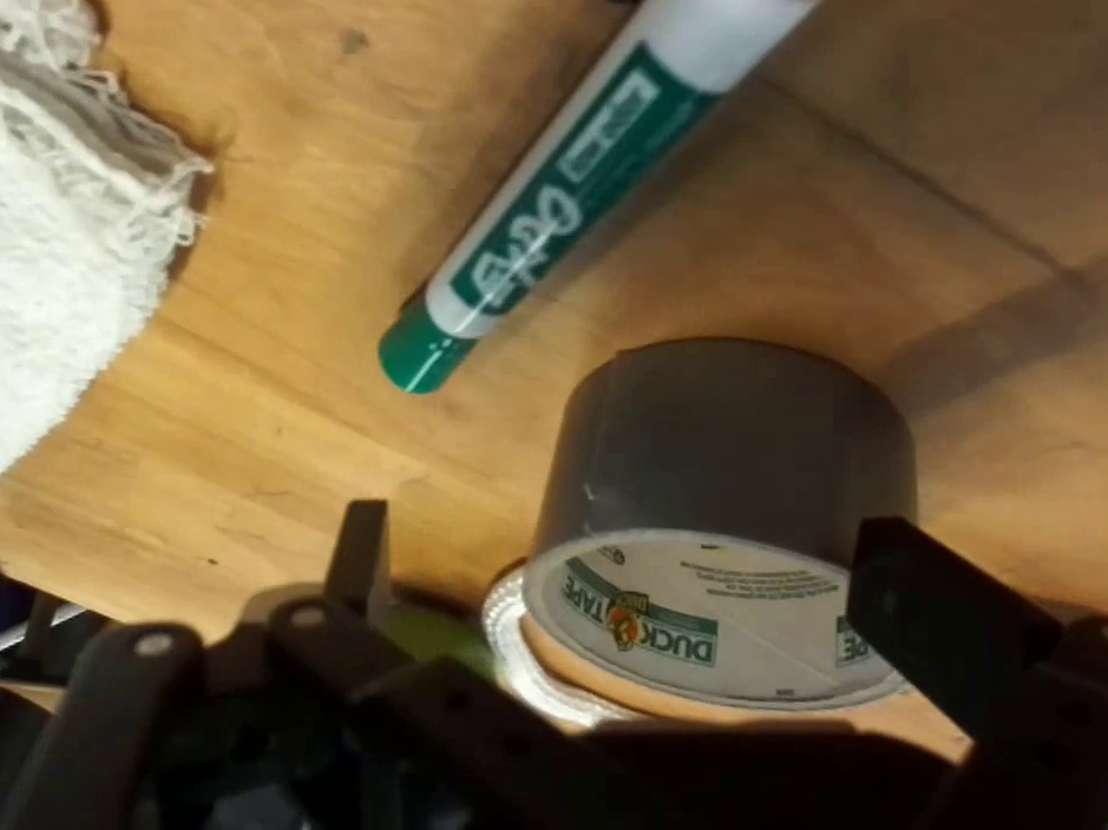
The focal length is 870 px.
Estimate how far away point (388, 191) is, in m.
0.174
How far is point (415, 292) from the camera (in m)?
0.196
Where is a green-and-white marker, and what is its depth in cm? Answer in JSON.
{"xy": [709, 26], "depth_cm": 11.1}
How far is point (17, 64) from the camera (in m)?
0.158
